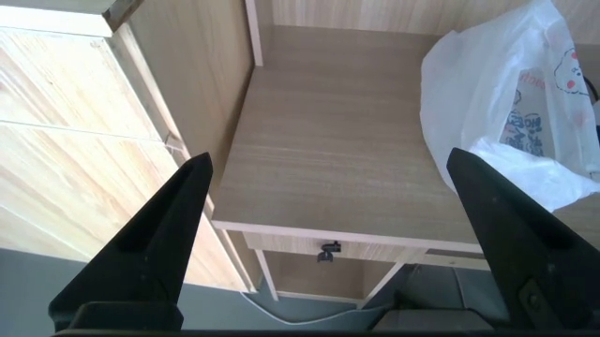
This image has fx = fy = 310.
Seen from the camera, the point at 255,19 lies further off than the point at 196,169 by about 396mm.
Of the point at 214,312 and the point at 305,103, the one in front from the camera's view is the point at 305,103.
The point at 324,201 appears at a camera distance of 432mm.
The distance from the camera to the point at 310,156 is 476mm.
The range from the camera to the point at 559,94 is 469mm.
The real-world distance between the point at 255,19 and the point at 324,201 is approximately 328mm.
